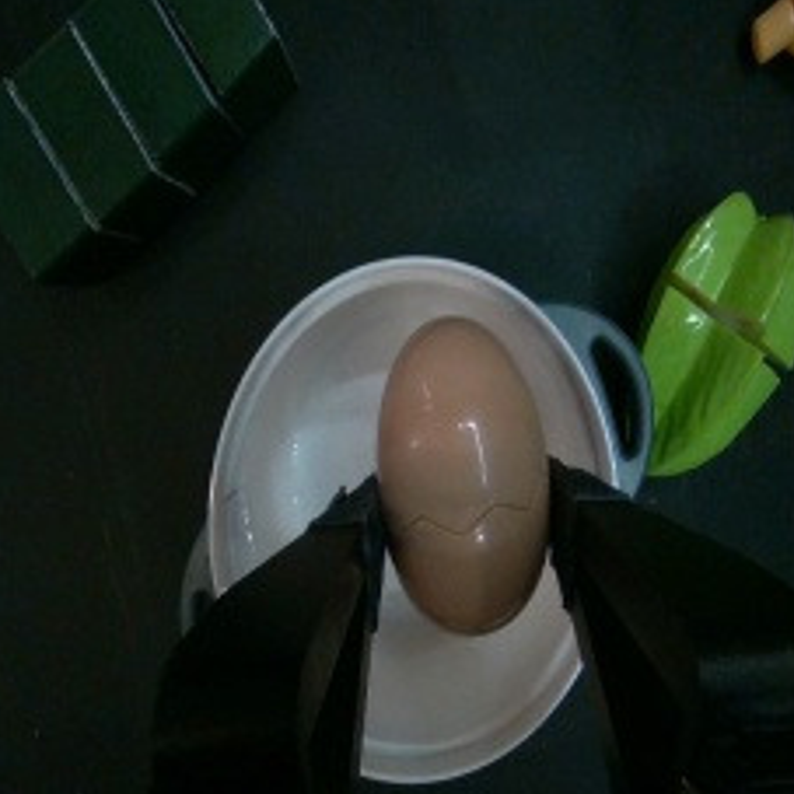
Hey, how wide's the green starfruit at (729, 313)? Approximately 48 millimetres
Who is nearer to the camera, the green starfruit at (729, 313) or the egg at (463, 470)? The egg
